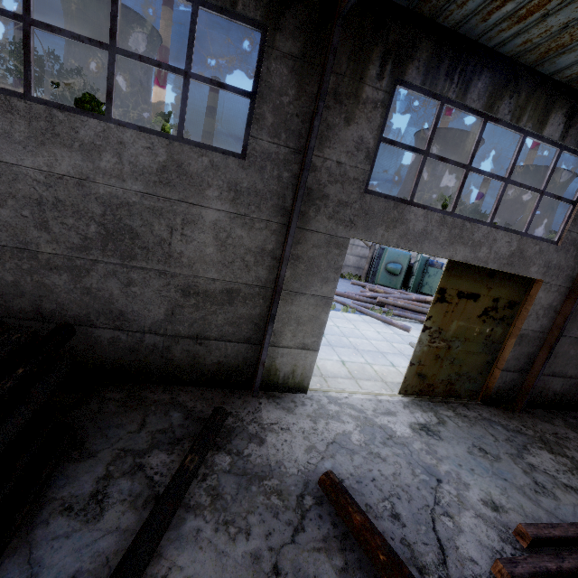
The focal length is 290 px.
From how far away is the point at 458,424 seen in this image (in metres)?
7.28

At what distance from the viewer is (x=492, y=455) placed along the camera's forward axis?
6.44m

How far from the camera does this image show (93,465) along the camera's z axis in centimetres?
421

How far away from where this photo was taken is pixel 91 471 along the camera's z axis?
4.11 metres

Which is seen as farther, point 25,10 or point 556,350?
point 556,350

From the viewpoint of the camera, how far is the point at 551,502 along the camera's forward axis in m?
5.51

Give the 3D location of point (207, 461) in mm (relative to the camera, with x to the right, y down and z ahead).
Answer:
(-1328, 2795, 4695)

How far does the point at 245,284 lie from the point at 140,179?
261cm

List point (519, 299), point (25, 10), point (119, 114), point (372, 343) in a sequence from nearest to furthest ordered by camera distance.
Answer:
point (25, 10) → point (519, 299) → point (372, 343) → point (119, 114)

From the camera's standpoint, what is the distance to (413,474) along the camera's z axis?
540 cm

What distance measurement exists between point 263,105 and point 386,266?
1746 centimetres

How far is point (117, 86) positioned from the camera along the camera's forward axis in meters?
78.1

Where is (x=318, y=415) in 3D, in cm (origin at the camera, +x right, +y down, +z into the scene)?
(65, 281, 639)

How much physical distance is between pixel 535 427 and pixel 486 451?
108 inches

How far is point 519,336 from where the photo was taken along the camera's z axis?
26.1ft

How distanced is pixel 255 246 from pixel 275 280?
2.73ft

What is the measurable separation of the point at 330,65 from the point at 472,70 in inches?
118

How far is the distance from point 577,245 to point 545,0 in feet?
18.5

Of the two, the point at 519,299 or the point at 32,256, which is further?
the point at 519,299

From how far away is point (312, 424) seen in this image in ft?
20.0

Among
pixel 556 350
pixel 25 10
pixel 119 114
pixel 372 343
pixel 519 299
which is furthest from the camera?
pixel 119 114

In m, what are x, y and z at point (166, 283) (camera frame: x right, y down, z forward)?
(-2.37, -0.11, 5.59)

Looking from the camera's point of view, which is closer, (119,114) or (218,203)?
(218,203)
